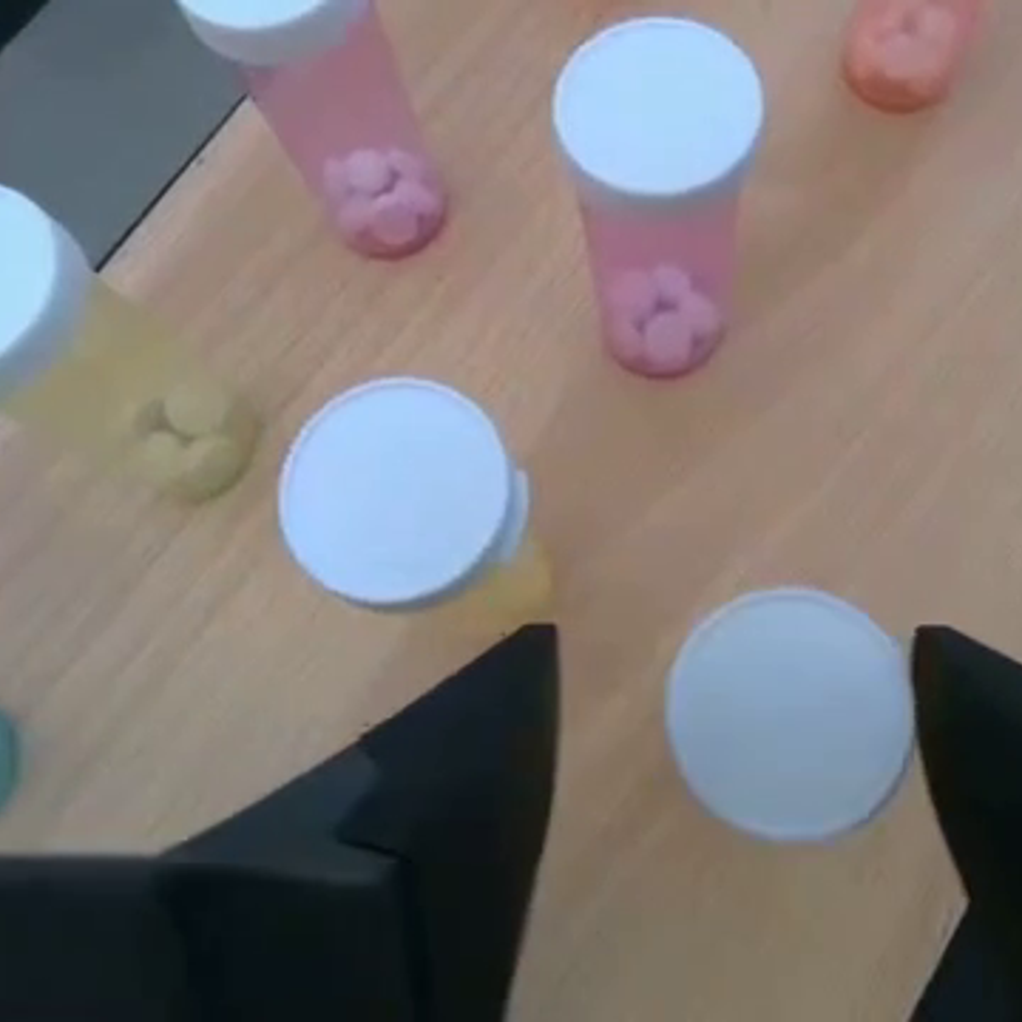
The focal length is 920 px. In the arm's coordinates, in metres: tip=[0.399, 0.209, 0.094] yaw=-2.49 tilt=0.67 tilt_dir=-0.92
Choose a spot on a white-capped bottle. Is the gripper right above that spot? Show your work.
White-capped bottle: pixel (790, 713)
Going straight down, the gripper lands at: (734, 680)
Error right in the picture: about 0.005 m
Error up in the picture: about -0.005 m
Picture right, in the arm's axes = (cos(yaw), sin(yaw)) = (cos(-2.49), sin(-2.49)) = (-0.795, -0.606)
Picture up, in the arm's axes = (-sin(yaw), cos(yaw)) = (0.606, -0.795)
Move = error right * picture right + error up * picture up = 0.005 * (-0.795, -0.606) + (-0.005) * (0.606, -0.795) = (-0.007, 0.001) m
New position = tip + move = (0.399, 0.209) + (-0.007, 0.001) = (0.392, 0.210) m
Length of the move = sqrt((-0.007)^2 + 0.001^2) = 0.007 m
Lined up (within 0.02 m)? 0.007 < 0.02, so yes
